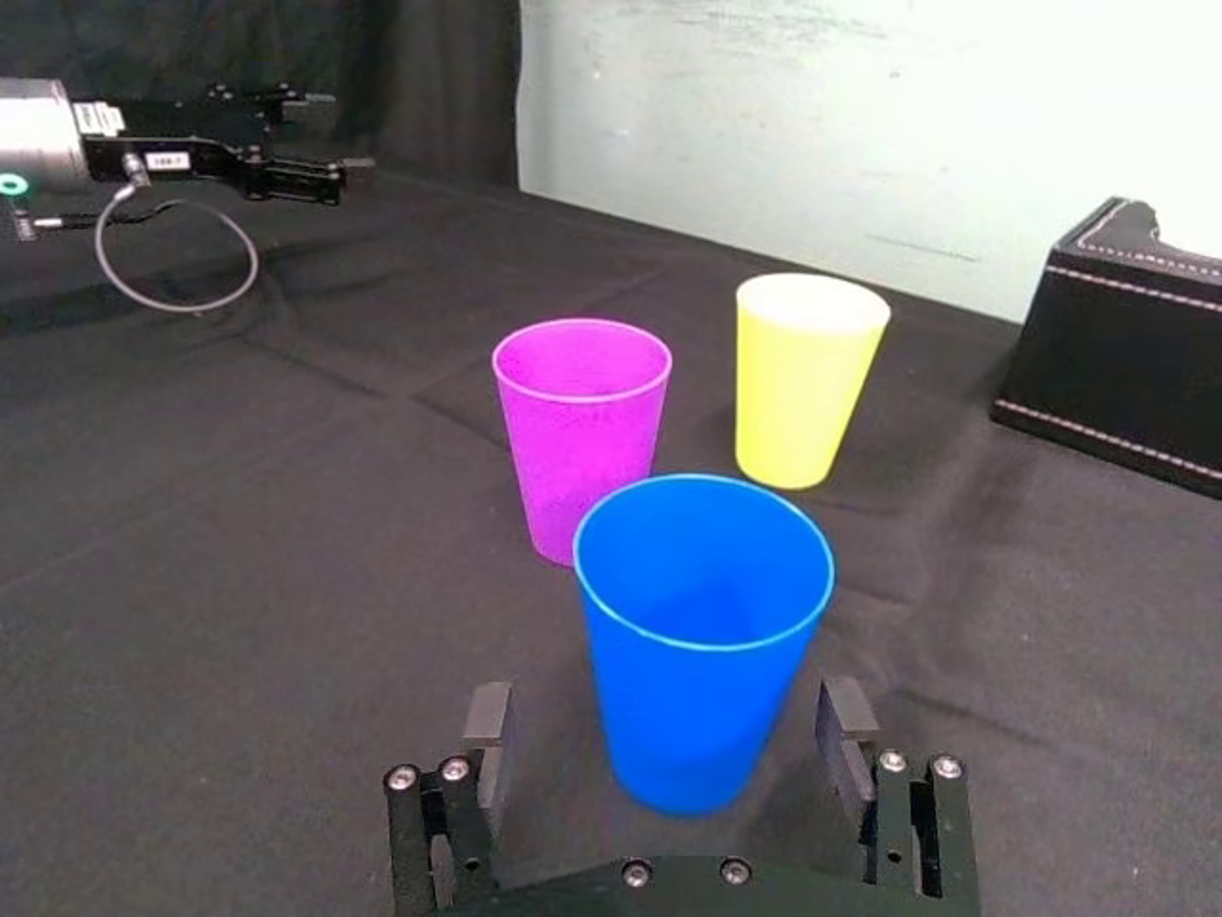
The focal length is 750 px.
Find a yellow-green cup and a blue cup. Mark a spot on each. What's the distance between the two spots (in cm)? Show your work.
Yellow-green cup: at (795, 438), depth ≈ 32.4 cm
Blue cup: at (707, 574), depth ≈ 22.5 cm
Gap across the image ≈ 6.7 cm
Depth gap = 32.4 - 22.5 = 9.9 cm
Distance = √(gap across the image² + depth gap²) = √(6.7² + 9.9²) = 12.0 cm
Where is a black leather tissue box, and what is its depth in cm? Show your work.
Pixel: (1114, 377)
Edge pixels: (1103, 459), (1177, 248)
Size in pixels = √((1177 - 1103)² + (459 - 248)²) = 224 px
True size ≈ 10.1 cm
Depth = focal length × true size / size in pixels = 750 × 10.1 / 224 = 33.8 cm
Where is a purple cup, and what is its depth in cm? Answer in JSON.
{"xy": [579, 381], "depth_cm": 30.5}
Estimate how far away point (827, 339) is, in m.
0.290
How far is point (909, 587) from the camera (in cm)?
29.5
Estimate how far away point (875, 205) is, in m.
0.793
